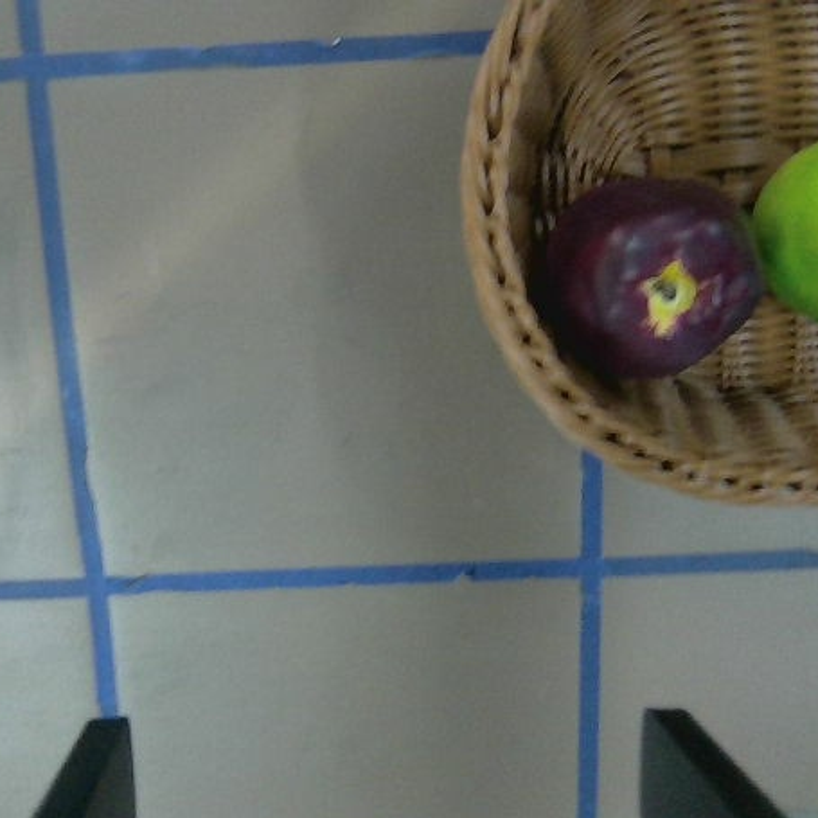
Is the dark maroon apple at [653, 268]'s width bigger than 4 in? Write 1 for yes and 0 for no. 0
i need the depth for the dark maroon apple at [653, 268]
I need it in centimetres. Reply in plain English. The distance from the camera to the dark maroon apple at [653, 268] is 28.9 cm.
